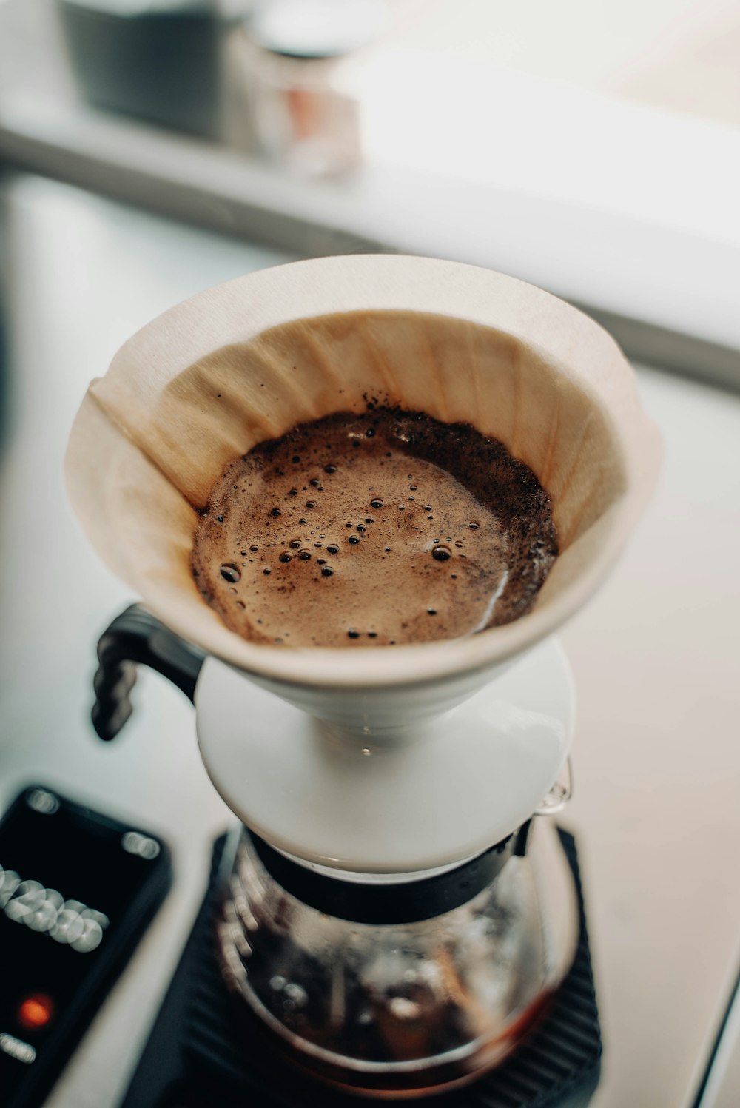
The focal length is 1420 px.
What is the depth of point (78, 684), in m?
0.509
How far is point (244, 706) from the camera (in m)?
0.355
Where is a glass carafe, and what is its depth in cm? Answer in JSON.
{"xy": [400, 962], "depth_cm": 40.9}
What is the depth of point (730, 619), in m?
0.512
